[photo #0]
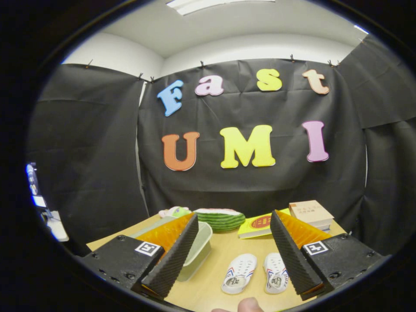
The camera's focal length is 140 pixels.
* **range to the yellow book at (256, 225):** 57.9 cm
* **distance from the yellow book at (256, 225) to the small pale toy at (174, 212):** 46.8 cm
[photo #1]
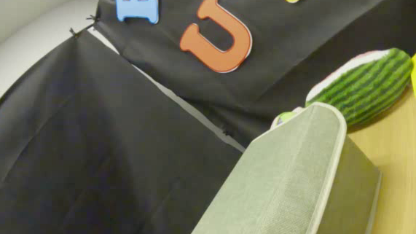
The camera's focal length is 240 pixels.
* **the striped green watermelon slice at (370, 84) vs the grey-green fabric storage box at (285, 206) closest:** The grey-green fabric storage box
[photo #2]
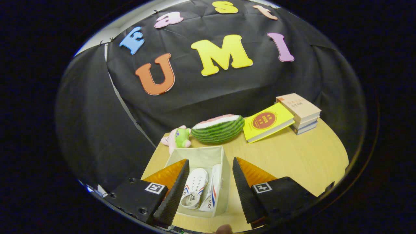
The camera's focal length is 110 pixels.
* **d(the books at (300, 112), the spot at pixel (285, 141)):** 19.0 cm
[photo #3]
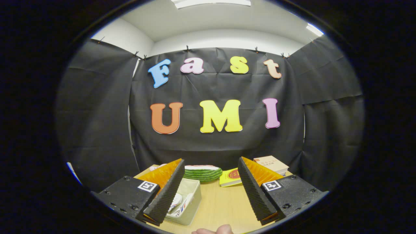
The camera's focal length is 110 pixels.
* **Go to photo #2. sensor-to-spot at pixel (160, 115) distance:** 81.6 cm
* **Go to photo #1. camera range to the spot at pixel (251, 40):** 84.4 cm
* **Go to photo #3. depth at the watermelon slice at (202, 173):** 57.7 cm
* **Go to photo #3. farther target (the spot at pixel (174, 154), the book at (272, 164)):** The spot at pixel (174, 154)
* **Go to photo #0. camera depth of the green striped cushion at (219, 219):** 63.8 cm
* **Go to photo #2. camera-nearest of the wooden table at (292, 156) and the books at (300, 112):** The wooden table
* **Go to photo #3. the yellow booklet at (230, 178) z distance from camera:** 57.8 cm
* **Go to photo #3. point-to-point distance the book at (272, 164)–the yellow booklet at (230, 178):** 30.4 cm
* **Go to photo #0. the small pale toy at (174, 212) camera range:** 76.0 cm
